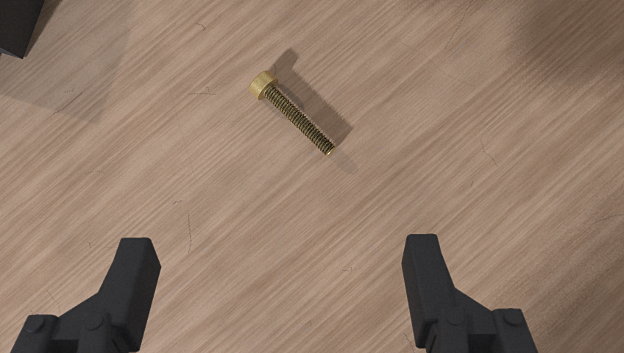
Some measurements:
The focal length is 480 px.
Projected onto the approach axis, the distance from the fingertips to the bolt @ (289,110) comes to 11.4 cm.
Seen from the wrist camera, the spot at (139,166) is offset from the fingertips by 8.4 cm to the left.
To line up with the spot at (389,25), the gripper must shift right.
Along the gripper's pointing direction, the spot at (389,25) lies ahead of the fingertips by 15.6 cm.
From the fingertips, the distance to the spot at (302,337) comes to 11.7 cm.
